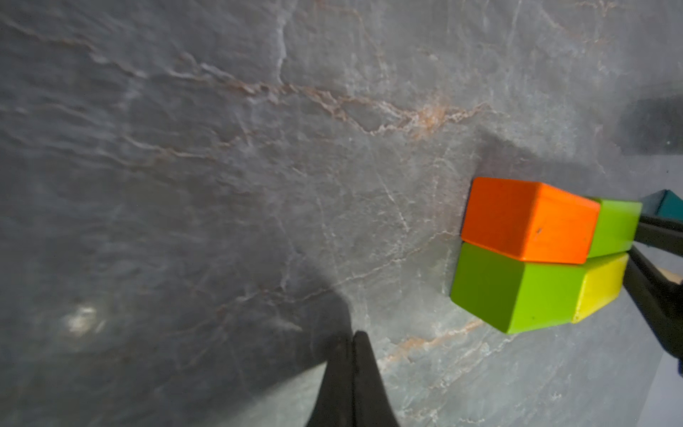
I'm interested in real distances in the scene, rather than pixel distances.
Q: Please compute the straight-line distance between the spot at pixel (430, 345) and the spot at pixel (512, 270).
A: 2.2 in.
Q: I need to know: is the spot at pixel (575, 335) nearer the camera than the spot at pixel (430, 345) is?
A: No.
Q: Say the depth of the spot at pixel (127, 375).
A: 2.6 in.
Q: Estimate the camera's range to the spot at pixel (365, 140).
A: 3.4 in.
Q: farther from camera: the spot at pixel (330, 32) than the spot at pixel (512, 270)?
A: No.
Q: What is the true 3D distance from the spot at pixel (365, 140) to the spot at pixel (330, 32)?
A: 1.3 in.
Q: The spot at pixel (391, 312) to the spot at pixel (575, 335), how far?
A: 8.8 in.
